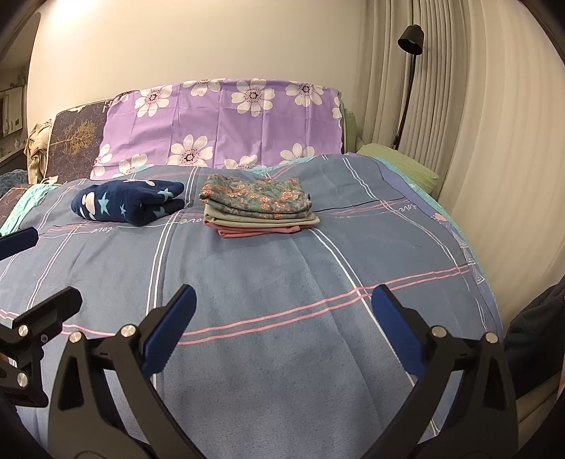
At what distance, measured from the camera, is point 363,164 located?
80.3 centimetres

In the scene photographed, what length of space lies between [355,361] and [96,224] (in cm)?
63.0

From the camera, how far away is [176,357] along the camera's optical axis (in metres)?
0.20

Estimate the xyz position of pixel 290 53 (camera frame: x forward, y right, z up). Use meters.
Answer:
(1.088, 0.044, 1.102)

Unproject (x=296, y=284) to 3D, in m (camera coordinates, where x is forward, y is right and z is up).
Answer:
(0.308, 0.019, -0.089)

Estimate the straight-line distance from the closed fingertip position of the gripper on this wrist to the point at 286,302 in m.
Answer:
0.17

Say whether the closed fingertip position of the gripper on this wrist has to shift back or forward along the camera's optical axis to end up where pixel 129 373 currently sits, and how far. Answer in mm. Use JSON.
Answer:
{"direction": "back", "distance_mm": 88}

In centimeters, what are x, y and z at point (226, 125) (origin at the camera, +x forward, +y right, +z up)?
(103.9, -30.3, 52.2)

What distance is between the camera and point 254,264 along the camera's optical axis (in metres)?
0.34

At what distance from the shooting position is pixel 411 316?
0.07 meters

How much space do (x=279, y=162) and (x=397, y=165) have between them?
1.948 ft

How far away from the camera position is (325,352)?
22.5cm

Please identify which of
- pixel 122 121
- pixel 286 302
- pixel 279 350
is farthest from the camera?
pixel 122 121

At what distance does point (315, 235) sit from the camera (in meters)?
0.41

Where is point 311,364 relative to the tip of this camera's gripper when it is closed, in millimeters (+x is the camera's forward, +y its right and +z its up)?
(83, 32, -128)

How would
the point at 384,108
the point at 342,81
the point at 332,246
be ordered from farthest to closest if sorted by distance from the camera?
the point at 342,81 > the point at 384,108 > the point at 332,246

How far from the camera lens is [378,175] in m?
0.76

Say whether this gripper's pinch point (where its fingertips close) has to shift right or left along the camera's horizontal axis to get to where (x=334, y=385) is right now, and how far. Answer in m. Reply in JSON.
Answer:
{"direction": "right", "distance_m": 0.057}

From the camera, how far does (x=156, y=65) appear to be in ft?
2.88

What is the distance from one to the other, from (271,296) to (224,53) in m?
1.37

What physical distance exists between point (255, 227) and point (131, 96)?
123.4 cm

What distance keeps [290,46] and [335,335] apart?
1.53m

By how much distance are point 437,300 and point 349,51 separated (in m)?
1.66

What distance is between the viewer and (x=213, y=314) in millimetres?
261

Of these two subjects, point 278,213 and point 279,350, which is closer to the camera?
point 279,350

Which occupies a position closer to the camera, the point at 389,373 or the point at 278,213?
the point at 389,373

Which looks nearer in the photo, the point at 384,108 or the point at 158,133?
the point at 158,133
